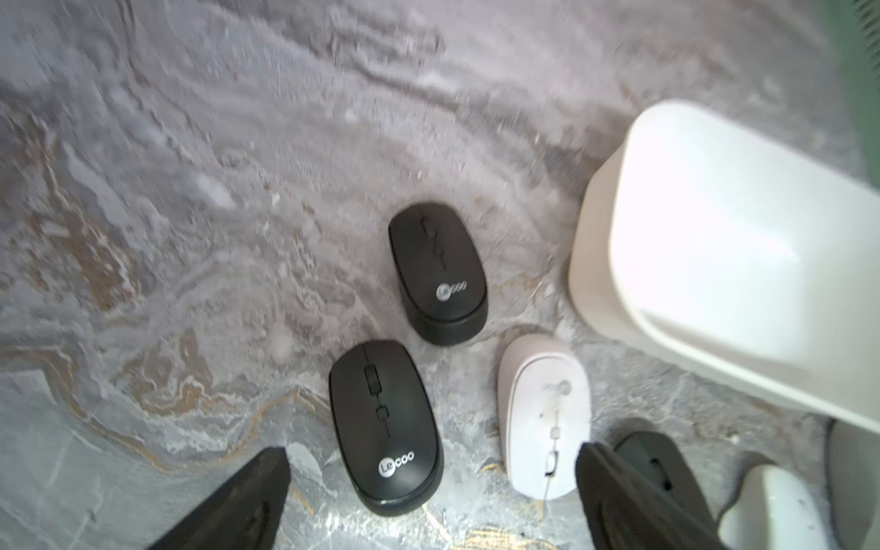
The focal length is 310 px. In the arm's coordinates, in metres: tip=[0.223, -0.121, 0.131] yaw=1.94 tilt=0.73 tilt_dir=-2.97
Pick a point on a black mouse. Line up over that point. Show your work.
Black mouse: pixel (380, 405)
Going straight down, the gripper lands at: (408, 413)
Offset right in the picture ≈ -0.016 m
Offset up in the picture ≈ 0.004 m
Picture right, in the arm's axes = (cos(yaw), sin(yaw)) = (cos(1.94), sin(1.94)) = (-0.361, 0.933)
Picture up, in the arm's axes = (-sin(yaw), cos(yaw)) = (-0.933, -0.361)
Move = offset right × picture right + offset up × picture up = -0.016 × (-0.361, 0.933) + 0.004 × (-0.933, -0.361) = (0.002, -0.016) m
New position = tip + move = (0.223, -0.121) + (0.002, -0.016) = (0.225, -0.137) m
Distance to move = √(0.002² + (-0.016)²) = 0.016 m
Already lined up (within 0.02 m)? 0.016 < 0.02, so yes
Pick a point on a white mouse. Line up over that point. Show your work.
White mouse: pixel (545, 413)
Going straight down, the gripper lands at: (408, 413)
Offset right in the picture ≈ 0.083 m
Offset up in the picture ≈ -0.002 m
Picture right, in the arm's axes = (cos(yaw), sin(yaw)) = (cos(1.94), sin(1.94)) = (-0.361, 0.933)
Picture up, in the arm's axes = (-sin(yaw), cos(yaw)) = (-0.933, -0.361)
Move = offset right × picture right + offset up × picture up = 0.083 × (-0.361, 0.933) + (-0.002) × (-0.933, -0.361) = (-0.028, 0.078) m
New position = tip + move = (0.223, -0.121) + (-0.028, 0.078) = (0.195, -0.043) m
Distance to move = √((-0.028)² + 0.078²) = 0.083 m
Already lined up (within 0.02 m)? 0.083 ≥ 0.02, so no
